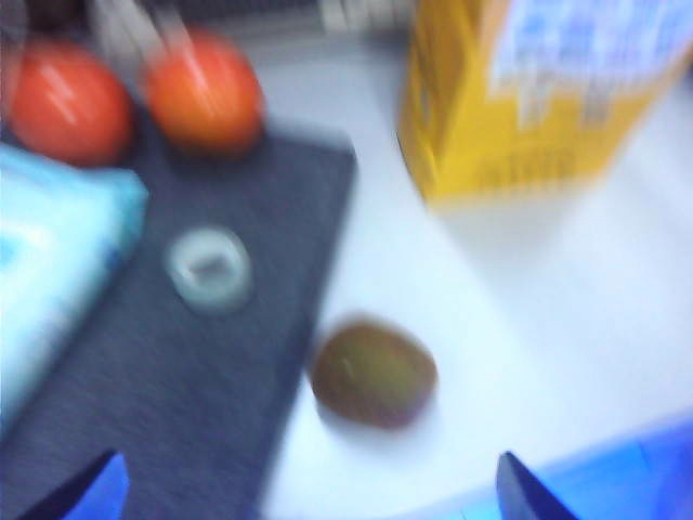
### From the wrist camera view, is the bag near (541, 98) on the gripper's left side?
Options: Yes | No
No

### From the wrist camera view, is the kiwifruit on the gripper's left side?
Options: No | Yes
No

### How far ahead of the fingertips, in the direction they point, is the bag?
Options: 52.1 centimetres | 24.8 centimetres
24.8 centimetres

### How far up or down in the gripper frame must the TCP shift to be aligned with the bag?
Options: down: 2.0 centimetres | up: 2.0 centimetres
up: 2.0 centimetres

